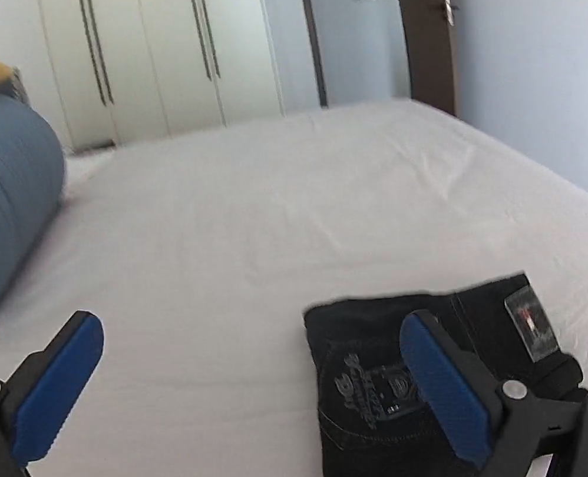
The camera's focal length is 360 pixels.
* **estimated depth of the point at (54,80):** 2.56m.
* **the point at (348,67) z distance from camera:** 3.84m.
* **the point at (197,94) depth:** 2.78m.
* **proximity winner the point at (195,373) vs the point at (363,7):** The point at (195,373).
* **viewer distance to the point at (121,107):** 2.79m.
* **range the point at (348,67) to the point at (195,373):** 4.11m.
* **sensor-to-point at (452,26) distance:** 2.33m.
